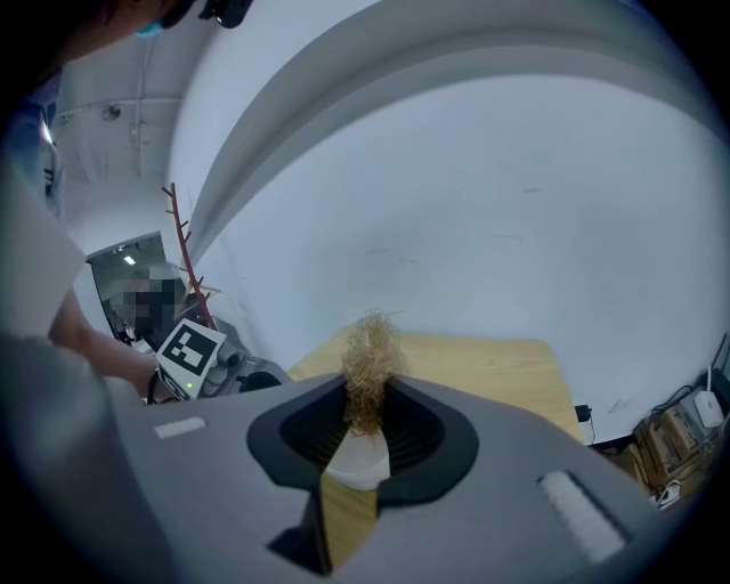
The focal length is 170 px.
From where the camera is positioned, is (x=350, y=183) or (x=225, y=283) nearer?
(x=350, y=183)

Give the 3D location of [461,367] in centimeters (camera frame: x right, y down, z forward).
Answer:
(20.0, 16.6, 31.7)

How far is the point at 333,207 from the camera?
1.467ft

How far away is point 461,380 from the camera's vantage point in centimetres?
29.0

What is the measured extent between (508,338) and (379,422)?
0.425 m

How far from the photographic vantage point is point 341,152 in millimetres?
373

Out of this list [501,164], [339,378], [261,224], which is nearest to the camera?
[339,378]

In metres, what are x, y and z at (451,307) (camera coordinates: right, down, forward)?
(0.207, 0.045, 0.392)

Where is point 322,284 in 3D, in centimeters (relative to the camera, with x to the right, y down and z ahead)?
(-15.0, -1.5, 57.7)

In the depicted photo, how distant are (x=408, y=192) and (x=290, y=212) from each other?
0.403 meters

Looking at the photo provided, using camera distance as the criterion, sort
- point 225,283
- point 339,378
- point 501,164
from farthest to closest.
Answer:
point 225,283
point 501,164
point 339,378

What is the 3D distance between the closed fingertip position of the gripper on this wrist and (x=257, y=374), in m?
0.188

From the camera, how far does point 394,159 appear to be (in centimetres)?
32.7

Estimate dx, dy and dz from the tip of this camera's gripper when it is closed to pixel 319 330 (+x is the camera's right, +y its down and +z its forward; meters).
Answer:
(-0.183, 0.117, 0.577)

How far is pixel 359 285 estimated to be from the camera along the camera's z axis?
50.1 centimetres

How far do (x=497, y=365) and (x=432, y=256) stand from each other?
0.911ft

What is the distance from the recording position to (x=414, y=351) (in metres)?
0.404

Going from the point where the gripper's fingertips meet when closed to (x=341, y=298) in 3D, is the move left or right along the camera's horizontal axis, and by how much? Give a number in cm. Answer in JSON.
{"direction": "left", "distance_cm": 7.3}

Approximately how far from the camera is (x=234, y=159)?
47.6cm

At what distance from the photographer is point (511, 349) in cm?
31.4

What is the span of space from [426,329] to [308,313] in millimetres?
460

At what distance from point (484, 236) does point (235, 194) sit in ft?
3.375

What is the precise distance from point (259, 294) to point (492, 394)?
1027 millimetres

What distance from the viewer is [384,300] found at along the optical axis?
47.8 cm

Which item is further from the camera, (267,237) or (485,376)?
(267,237)

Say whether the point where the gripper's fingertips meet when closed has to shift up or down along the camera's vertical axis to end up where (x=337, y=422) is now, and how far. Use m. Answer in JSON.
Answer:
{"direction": "down", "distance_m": 0.022}

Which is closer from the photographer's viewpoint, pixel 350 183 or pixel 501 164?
pixel 501 164
